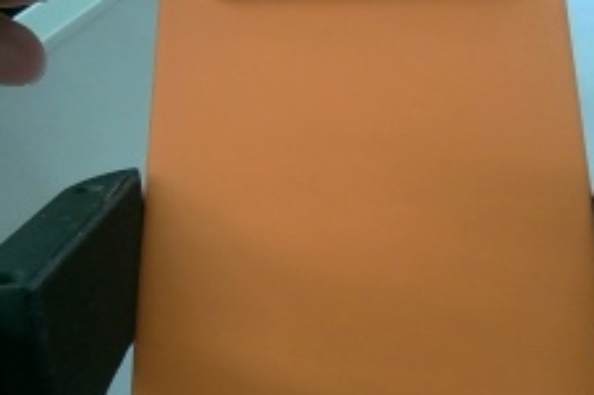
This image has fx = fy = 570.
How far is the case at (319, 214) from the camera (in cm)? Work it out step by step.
Physical size ≈ 7.3 cm
Opposite edges: (147, 214), (590, 214)
Size in pixels = 590 - 147 = 443 px
Distance from the camera = focal length * physical size / size in pixels = 570 * 7.3 / 443 = 9.4 cm
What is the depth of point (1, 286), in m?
0.06
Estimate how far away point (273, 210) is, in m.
0.09
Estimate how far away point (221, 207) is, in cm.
9.5
